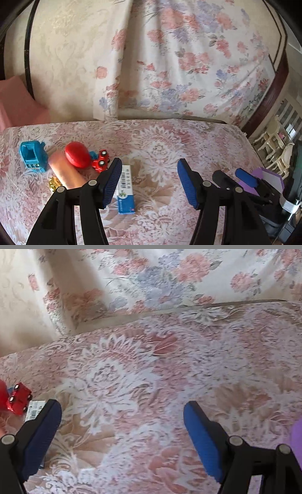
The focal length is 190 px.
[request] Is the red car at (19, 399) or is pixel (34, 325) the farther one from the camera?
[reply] pixel (34, 325)
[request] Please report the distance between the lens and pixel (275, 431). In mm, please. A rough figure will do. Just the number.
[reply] 228
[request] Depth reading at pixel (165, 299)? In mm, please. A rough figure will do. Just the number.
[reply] 600
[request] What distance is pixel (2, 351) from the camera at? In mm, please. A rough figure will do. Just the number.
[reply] 674
